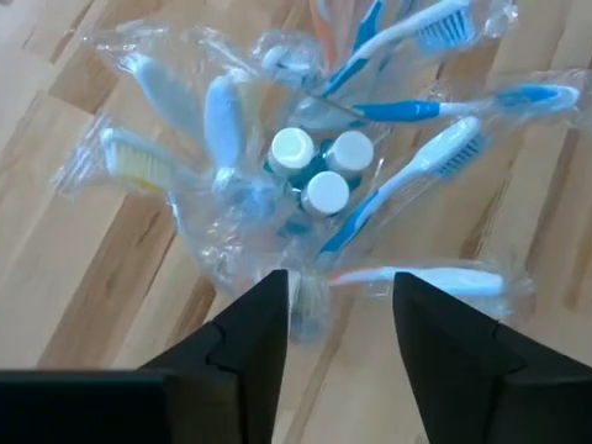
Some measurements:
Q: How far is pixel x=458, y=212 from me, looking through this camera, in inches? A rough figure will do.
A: From where the picture was taken, pixel x=458, y=212 is about 13in away.
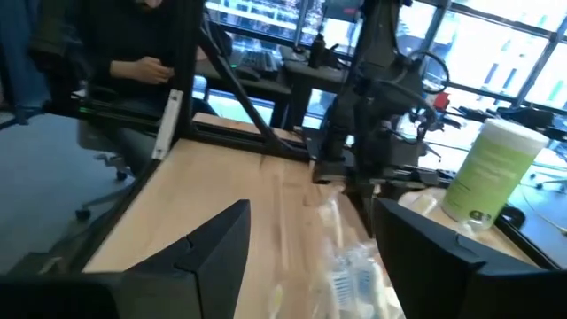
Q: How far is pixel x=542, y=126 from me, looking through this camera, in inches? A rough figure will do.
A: From where the picture was taken, pixel x=542, y=126 is about 100in away.
